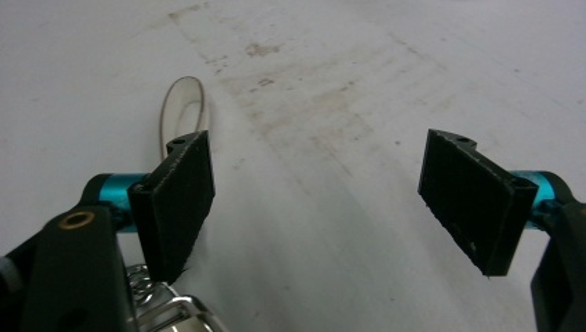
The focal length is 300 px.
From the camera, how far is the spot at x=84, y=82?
approx. 176 mm
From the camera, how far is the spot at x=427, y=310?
approx. 114 mm
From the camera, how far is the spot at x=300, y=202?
approx. 136 mm
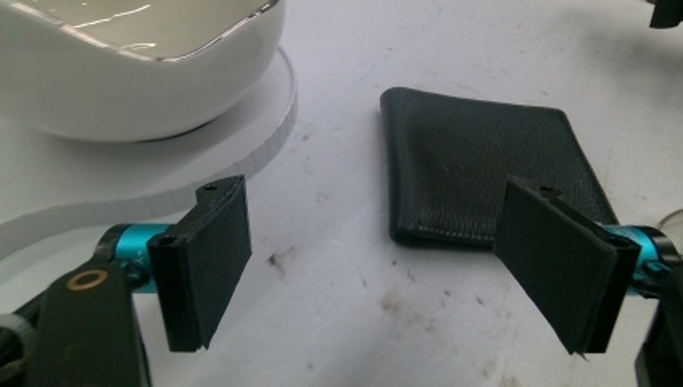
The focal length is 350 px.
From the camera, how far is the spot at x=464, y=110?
approx. 201 mm
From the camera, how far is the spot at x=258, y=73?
approx. 152 mm
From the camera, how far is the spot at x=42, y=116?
approx. 120 mm
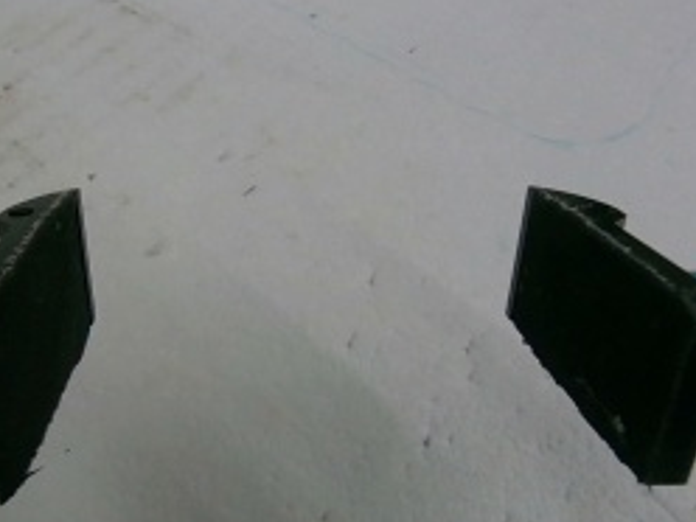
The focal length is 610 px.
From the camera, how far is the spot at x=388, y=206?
approx. 173 mm
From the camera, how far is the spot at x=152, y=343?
approx. 136 mm
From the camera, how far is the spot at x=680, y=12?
approx. 254 mm
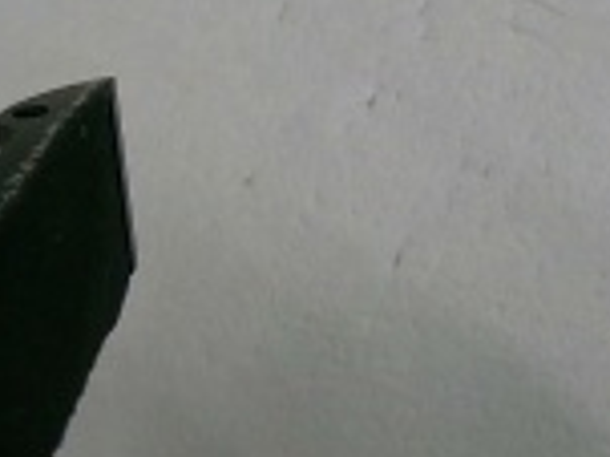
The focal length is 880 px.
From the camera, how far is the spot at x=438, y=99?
approx. 160 mm
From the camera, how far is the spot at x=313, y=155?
approx. 153 mm
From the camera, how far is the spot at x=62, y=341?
approx. 91 mm
